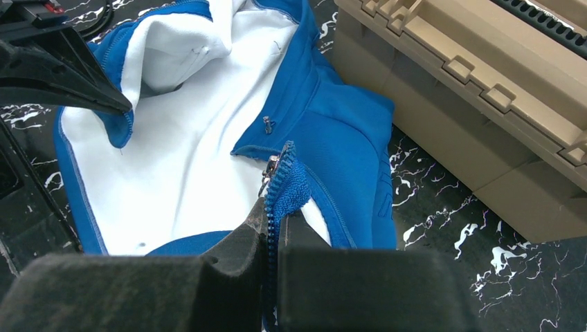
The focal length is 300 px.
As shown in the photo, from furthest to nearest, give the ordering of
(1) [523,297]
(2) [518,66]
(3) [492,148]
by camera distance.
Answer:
(1) [523,297] > (3) [492,148] > (2) [518,66]

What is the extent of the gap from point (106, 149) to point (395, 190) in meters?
0.43

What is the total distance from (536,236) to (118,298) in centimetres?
51.0

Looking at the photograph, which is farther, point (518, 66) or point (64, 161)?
point (64, 161)

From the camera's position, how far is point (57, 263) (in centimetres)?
3.3

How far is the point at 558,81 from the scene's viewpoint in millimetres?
271

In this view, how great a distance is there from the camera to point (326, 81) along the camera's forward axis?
46.0 cm

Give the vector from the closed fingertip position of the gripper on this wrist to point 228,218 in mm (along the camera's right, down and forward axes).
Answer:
(-80, 49, 254)

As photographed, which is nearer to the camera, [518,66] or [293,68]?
[518,66]

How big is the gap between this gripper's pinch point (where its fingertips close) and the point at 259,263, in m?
0.07

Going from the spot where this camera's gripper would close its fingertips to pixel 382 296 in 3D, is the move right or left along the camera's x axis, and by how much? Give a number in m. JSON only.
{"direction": "right", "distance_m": 0.017}

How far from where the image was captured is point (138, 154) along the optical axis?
0.43m

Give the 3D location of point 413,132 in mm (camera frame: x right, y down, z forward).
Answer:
(183, -56, 458)

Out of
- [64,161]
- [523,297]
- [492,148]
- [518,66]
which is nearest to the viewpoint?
[518,66]

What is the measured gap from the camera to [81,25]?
53.8 centimetres

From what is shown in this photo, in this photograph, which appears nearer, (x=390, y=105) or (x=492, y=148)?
(x=492, y=148)

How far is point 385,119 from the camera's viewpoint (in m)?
0.41

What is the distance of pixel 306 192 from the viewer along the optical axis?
12.0 cm

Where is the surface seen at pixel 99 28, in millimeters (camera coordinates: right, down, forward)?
(-350, -253, 534)

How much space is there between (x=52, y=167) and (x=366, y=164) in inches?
17.12

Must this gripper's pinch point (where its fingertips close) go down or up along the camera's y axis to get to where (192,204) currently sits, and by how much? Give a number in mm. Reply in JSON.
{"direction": "down", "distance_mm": 30}

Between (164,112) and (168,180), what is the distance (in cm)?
10.1

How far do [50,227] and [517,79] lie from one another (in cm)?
57.5

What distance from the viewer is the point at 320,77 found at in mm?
452

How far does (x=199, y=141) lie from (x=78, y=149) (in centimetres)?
18.5

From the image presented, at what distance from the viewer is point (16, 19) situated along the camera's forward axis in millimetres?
199

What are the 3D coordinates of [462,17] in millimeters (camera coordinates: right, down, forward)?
(169, -153, 299)
